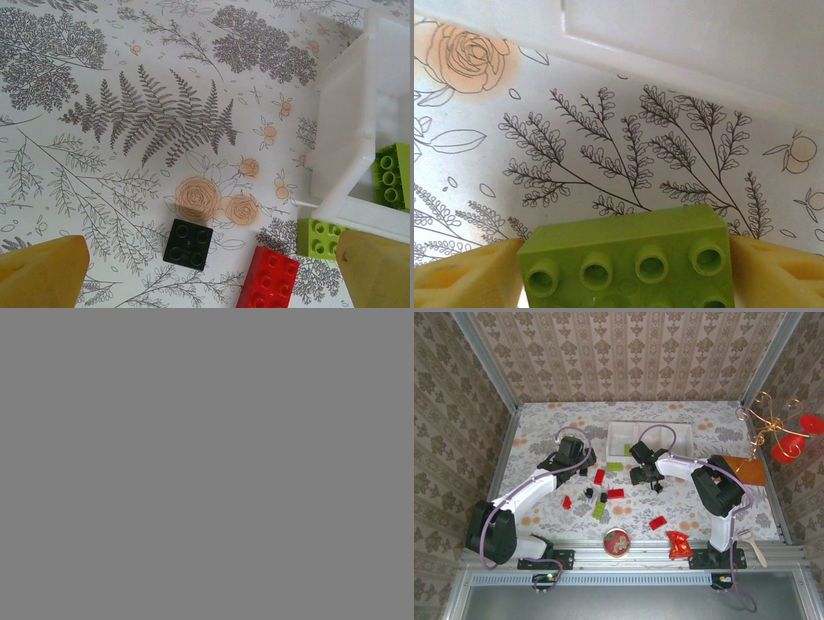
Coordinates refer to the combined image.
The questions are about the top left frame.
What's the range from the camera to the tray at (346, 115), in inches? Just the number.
8.1
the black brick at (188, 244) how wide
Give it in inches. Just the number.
1.2
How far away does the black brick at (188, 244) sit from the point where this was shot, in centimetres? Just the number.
18.6
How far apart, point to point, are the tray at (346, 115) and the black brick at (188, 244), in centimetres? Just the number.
16.4
